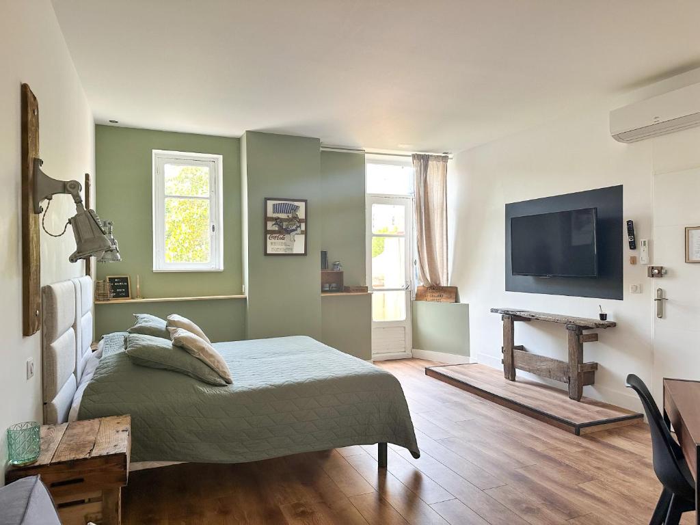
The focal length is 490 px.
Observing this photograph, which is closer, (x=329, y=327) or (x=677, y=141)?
(x=677, y=141)

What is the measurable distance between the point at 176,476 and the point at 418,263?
164 inches

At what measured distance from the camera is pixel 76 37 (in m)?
3.07

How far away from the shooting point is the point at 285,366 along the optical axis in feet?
11.2

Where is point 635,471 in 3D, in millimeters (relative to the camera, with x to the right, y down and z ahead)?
(1817, 1330, 3115)

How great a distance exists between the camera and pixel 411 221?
673 centimetres

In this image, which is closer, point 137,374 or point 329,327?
point 137,374

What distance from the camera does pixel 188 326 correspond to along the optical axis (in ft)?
11.9

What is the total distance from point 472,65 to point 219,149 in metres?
3.07

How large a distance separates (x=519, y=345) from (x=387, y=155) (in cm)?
293

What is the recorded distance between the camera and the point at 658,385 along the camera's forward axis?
3957 millimetres

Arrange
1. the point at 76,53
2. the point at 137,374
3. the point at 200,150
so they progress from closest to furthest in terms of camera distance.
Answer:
the point at 137,374 → the point at 76,53 → the point at 200,150

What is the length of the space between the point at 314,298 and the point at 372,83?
8.54ft

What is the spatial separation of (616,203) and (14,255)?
4.43 metres

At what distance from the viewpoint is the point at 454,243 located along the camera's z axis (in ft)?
21.3

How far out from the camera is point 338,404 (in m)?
3.01

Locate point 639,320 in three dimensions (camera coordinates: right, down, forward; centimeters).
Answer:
(245, 49, 413)

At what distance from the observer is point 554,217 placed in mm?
4801

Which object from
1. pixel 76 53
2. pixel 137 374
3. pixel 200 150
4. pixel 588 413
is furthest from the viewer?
pixel 200 150

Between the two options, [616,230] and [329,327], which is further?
[329,327]

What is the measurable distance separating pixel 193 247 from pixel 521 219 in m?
3.58

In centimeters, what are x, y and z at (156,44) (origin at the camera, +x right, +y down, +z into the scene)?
(-126, -142, 318)

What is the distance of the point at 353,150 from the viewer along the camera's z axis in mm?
6215
